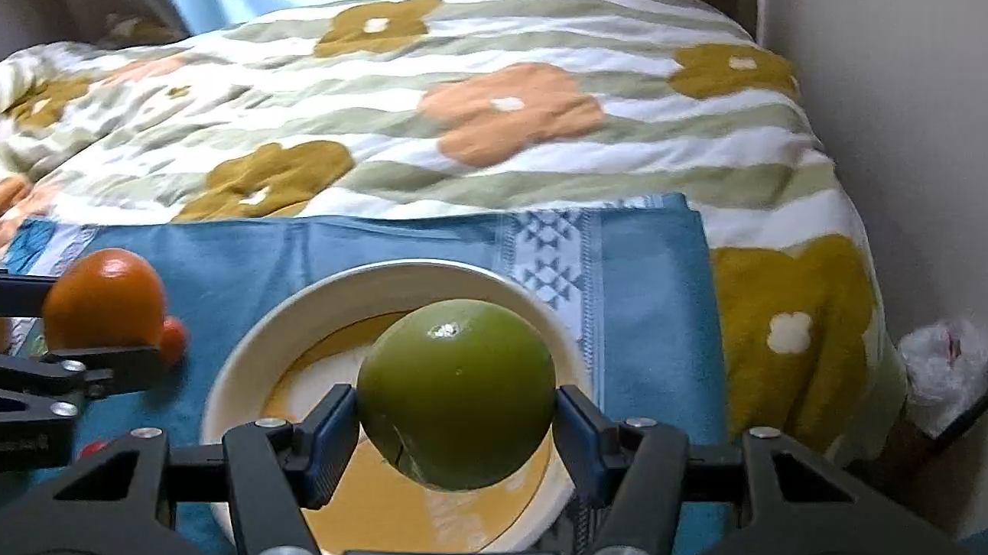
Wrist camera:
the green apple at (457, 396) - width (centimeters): 4.7
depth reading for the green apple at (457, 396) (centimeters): 12.2
